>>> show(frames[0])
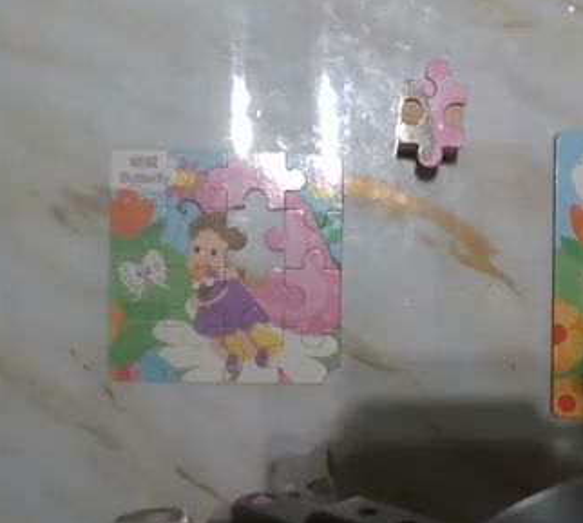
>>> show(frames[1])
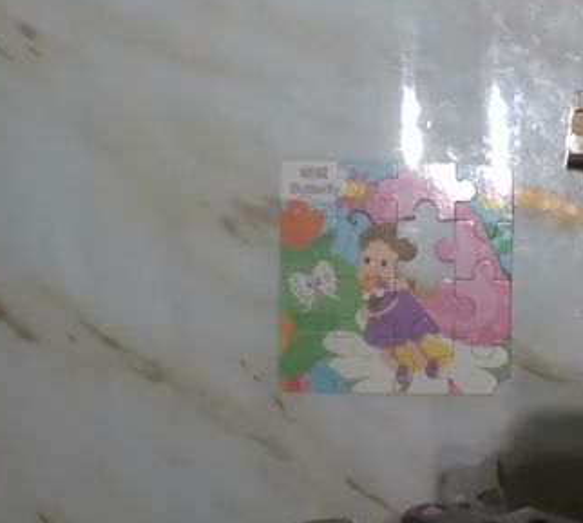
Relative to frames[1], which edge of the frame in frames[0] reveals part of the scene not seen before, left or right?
Right
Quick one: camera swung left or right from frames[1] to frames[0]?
Right
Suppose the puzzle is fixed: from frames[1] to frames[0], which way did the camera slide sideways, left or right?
Right
